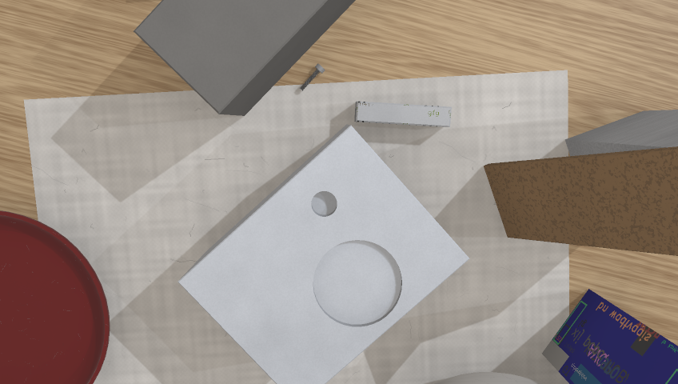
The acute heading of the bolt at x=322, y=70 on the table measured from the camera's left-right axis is 47°.
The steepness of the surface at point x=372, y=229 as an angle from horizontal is 0°.
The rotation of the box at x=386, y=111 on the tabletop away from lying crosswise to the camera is 3°.
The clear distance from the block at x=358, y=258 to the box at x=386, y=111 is 0.4 cm.
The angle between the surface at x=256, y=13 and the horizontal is 0°.
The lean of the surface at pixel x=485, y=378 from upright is 10°.
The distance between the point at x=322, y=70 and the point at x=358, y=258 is 11.4 cm.
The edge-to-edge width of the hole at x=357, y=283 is 4.3 cm.
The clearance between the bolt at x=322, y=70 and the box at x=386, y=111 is 2.5 cm.
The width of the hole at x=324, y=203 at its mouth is 1.2 cm.
